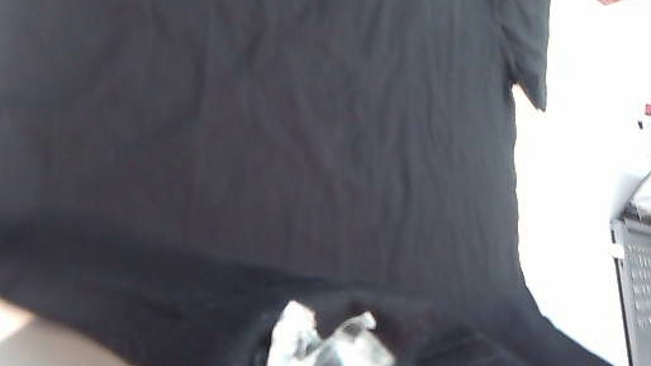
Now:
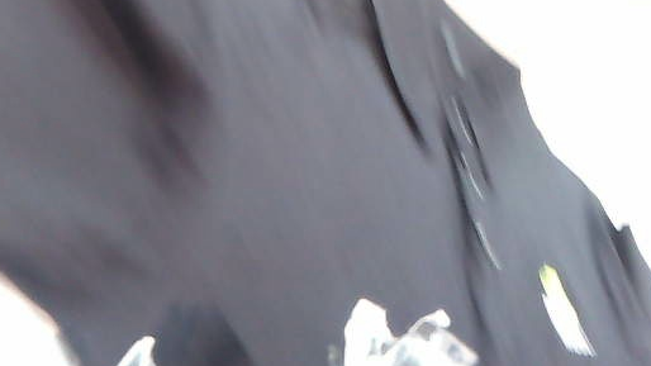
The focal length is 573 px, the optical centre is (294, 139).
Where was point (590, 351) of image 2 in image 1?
out of view
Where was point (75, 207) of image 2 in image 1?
out of view
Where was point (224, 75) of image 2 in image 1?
out of view
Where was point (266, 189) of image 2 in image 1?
out of view
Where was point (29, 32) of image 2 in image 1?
out of view
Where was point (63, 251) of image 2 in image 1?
out of view
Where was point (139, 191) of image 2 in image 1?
out of view
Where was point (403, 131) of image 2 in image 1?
out of view
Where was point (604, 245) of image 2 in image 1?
out of view
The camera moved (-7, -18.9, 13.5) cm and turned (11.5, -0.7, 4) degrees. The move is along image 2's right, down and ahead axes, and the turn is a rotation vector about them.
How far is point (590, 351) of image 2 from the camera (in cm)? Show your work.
Match in image 1: out of view, so can't triangulate
Depth by eye ~ 41.8 cm
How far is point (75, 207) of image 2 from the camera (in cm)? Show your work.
Match in image 1: out of view, so can't triangulate
Depth by eye ~ 19.4 cm
